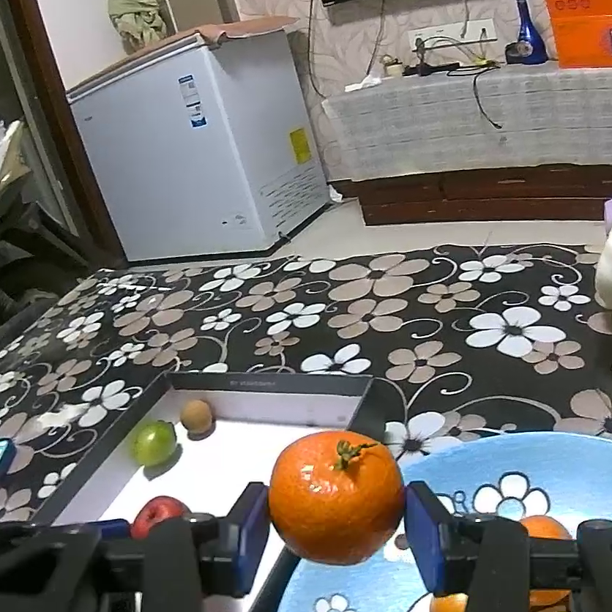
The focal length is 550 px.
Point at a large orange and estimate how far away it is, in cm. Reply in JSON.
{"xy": [334, 506], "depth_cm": 12.6}
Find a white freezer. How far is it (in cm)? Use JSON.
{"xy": [208, 146], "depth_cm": 181.6}
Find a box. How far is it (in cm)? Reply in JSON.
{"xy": [295, 388], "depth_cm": 35.6}
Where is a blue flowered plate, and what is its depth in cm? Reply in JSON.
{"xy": [580, 475], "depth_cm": 24.8}
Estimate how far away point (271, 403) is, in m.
0.37
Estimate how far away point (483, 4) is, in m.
1.66
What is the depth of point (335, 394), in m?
0.34
